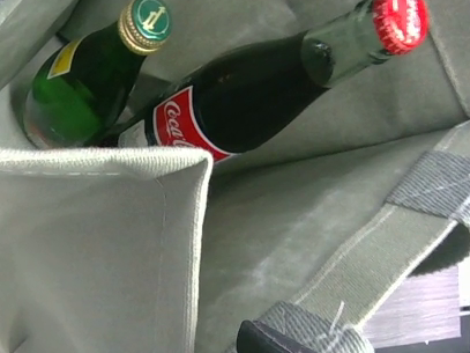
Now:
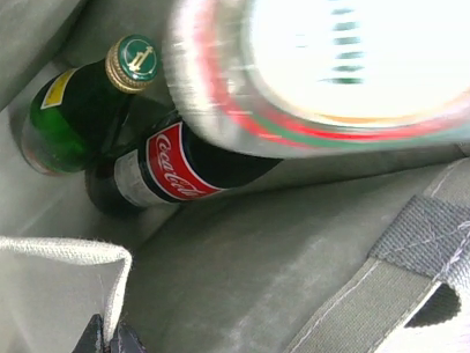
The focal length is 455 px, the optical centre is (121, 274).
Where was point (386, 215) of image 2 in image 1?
[398, 166]
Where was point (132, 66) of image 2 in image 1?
[146, 25]
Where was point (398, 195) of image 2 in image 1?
[408, 148]
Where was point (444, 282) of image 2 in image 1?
[459, 222]
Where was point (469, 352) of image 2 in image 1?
[457, 334]
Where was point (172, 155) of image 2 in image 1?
[182, 121]
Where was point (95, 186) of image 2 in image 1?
hidden
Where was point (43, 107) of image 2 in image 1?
[49, 76]
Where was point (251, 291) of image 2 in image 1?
[269, 239]
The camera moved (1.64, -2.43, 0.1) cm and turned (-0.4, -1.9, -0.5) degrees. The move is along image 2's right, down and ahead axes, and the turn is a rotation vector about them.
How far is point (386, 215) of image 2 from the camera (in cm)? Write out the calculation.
In image 1: (398, 166)
Lens distortion: small
Corrected for the turn = (398, 166) rotated by (0.4, 1.9, 0.5) degrees = (421, 163)
Parallax in y = 163 − 215 = -52 px
Pixels from centre = 163 − 274 = -111 px
Depth = (focal length × move down − pixels from centre × move ahead) / parallax = (455 × (-2.43) − (-111) × 0.1) / (-52) = (-1105.65 − (-11.1)) / (-52) = -1094.55 / (-52) = 21.0 cm
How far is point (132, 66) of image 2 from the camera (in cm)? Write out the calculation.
In image 1: (146, 25)
Lens distortion: small
Corrected for the turn = (146, 25) rotated by (0.4, 1.9, 0.5) degrees = (163, 21)
Parallax in y = 21 − 66 = -45 px
Pixels from centre = 21 − 274 = -253 px
Depth = (focal length × move down − pixels from centre × move ahead) / parallax = (455 × (-2.43) − (-253) × 0.1) / (-45) = (-1105.65 − (-25.3)) / (-45) = -1080.35 / (-45) = 24.0 cm
